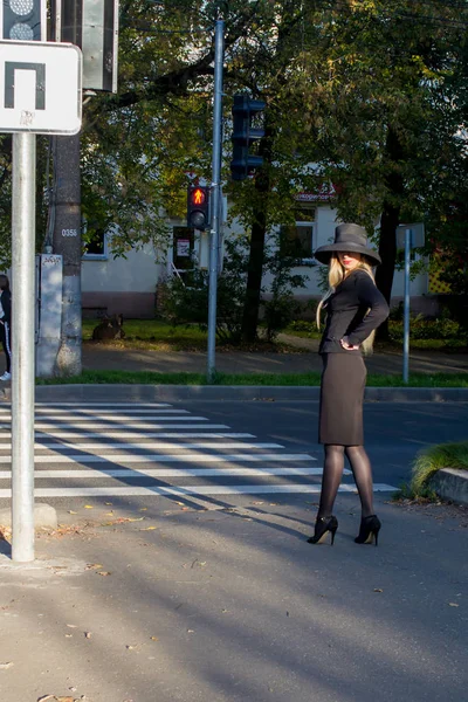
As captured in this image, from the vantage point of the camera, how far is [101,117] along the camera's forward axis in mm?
19609

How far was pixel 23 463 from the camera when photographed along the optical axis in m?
5.57

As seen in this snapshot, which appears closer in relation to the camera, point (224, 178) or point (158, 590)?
point (158, 590)

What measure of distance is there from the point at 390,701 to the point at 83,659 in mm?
1271

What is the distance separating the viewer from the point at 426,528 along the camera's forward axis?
6.91m

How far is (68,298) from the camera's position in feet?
56.3

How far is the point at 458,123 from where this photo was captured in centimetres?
2317

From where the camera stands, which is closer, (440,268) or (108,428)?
(108,428)

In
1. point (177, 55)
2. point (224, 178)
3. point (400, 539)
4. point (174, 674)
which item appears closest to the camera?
point (174, 674)

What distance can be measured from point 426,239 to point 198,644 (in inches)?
806

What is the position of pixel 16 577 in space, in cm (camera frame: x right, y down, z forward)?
(-114, 119, 546)

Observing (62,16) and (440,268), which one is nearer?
(62,16)

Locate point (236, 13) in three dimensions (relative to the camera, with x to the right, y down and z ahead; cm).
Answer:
(6, -635, 1956)

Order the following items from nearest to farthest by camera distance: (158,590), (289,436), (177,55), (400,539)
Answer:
1. (158,590)
2. (400,539)
3. (289,436)
4. (177,55)

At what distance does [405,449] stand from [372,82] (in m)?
10.0

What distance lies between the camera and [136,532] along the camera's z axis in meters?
6.70

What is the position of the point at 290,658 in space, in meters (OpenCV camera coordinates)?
(0.24, 1.29, 4.38)

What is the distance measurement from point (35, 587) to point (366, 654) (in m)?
1.80

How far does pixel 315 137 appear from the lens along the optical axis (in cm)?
2112

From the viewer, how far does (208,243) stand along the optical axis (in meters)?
17.7

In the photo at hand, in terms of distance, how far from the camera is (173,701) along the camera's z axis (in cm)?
388

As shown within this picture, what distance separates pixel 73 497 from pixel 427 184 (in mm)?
16982

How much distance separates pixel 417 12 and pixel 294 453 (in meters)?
13.1
